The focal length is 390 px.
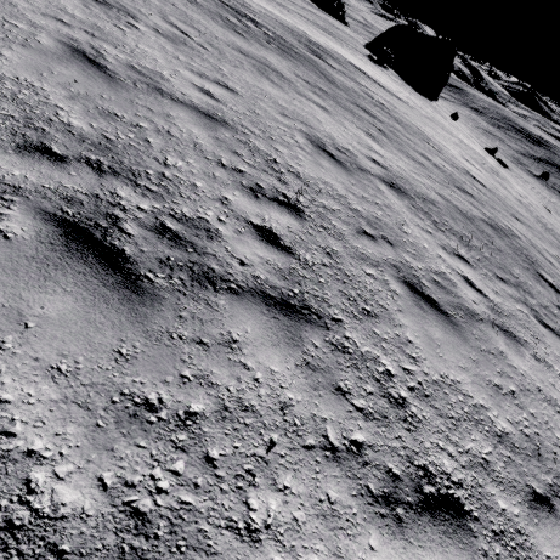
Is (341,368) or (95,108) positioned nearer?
(341,368)

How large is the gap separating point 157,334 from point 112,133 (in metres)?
3.03

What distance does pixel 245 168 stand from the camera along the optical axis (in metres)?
5.86

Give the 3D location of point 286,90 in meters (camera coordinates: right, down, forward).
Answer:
(0.23, -4.89, 10.86)

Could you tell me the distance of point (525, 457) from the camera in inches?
146

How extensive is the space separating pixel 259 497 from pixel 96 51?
271 inches

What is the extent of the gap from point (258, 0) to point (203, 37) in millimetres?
22007

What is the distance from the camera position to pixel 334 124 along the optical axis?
1050 cm

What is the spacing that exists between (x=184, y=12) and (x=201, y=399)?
12.6 m

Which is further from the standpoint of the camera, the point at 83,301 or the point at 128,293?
the point at 128,293

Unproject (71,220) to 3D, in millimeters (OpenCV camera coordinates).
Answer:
(-1743, -475, 3564)

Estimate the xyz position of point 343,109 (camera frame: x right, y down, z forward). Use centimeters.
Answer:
(202, -517, 1253)

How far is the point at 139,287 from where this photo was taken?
329cm

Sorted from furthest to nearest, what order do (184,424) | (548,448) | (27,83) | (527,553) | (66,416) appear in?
(27,83) > (548,448) > (527,553) > (184,424) > (66,416)

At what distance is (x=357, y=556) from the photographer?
2.25 meters

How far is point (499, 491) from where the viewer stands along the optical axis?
3205mm

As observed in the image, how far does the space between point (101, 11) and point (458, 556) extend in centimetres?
1039

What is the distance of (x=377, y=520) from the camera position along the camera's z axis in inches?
98.8

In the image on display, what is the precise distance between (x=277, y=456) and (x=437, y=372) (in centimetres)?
241

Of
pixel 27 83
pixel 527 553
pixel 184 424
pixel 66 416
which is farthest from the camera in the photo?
pixel 27 83

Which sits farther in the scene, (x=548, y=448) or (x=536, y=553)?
(x=548, y=448)

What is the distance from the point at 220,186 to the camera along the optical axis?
511 cm

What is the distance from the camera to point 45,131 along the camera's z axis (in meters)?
4.40
